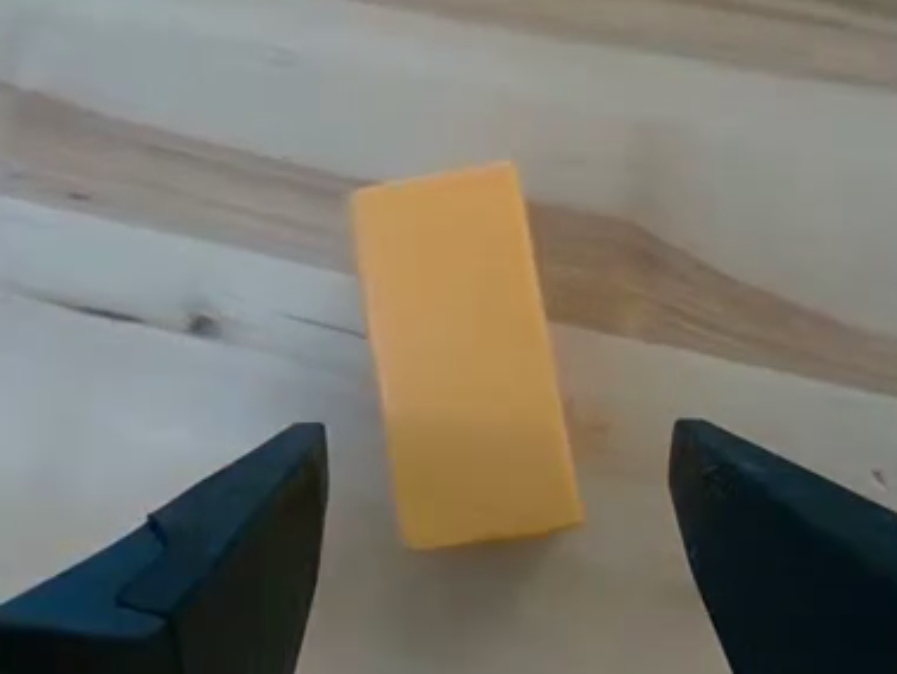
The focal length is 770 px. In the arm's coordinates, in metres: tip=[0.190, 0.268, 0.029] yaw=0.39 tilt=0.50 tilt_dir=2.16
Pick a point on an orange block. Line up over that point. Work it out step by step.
Orange block: pixel (463, 352)
Where the gripper would land: (512, 459)
Gap right in the image ≈ -0.007 m
Gap up in the image ≈ 0.017 m
Image right, in the arm's axes = (cos(yaw), sin(yaw)) = (cos(0.39), sin(0.39)) = (0.925, 0.380)
Image up, in the arm's axes = (-sin(yaw), cos(yaw)) = (-0.380, 0.925)
Move = gap right * image right + gap up * image up = -0.007 * (0.925, 0.380) + 0.017 * (-0.380, 0.925) = (-0.013, 0.013) m
Goal = tip + move = (0.190, 0.268) + (-0.013, 0.013) = (0.177, 0.281) m
Length of the move = sqrt((-0.013)^2 + 0.013^2) = 0.018 m
Lined up to begin with (within 0.02 m)? 0.018 < 0.02, so yes
